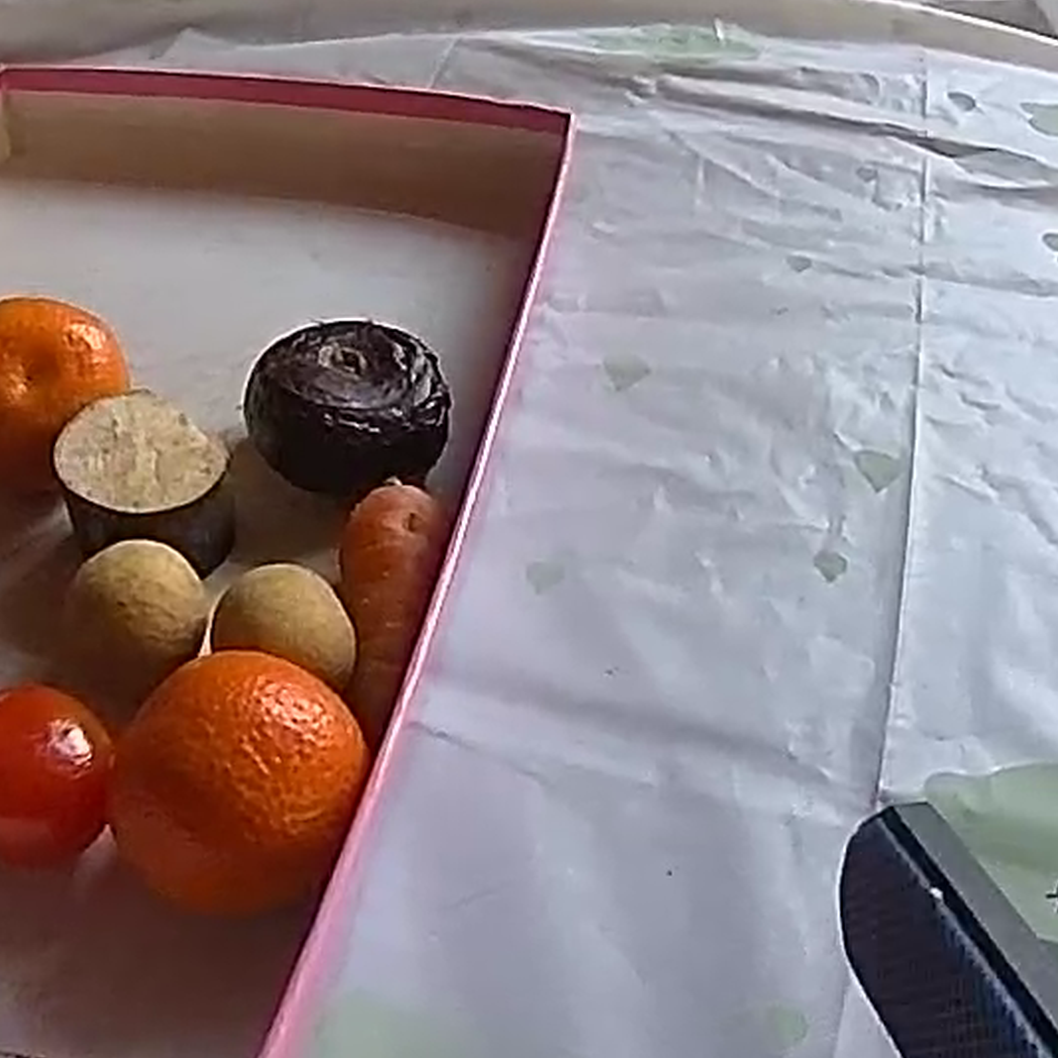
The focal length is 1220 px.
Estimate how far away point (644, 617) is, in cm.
22.8
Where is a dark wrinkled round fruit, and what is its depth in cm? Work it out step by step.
Position in the image: (343, 405)
Edge pixels: (250, 432), (444, 385)
Apparent span = sqrt((444 - 250)^2 + (432 - 385)^2) = 200 px
True span: about 4.0 cm
Depth = focal length * true span / apparent span = 1220 * 4.0 / 200 = 24.4 cm
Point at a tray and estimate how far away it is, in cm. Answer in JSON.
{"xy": [78, 1057], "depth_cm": 16.1}
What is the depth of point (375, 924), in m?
0.18
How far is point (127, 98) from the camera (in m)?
0.36
